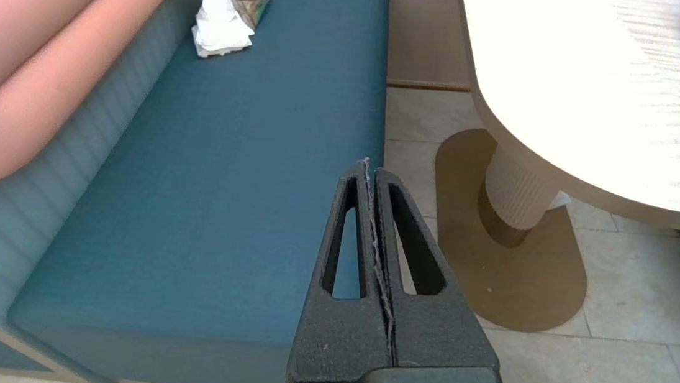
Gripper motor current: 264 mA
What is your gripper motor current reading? 264 mA
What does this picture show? It shows a black gripper held over a blue upholstered bench beside a table with a rounded edge.
Relative to the camera, is pixel <611, 97> nearer than the blue bench seat at <230, 170>? Yes.
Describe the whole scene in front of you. Your black gripper points forward over a long blue padded bench, with something white and crumpled at its far end and what looks like part of a person's bare limb on the left. On the right is a pale table with a rounded edge, standing on a ribbed pedestal with a flat brown base. The floor is covered in light tiles.
Which would the camera see as farther away: pixel <475, 63> or pixel <590, 239>? pixel <590, 239>
does pixel <161, 366> exceed 29 cm in distance from the camera Yes.
Under 30 cm from the camera, pixel <248, 230>? No.
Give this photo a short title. Gripper above a blue bench
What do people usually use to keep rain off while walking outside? An umbrella
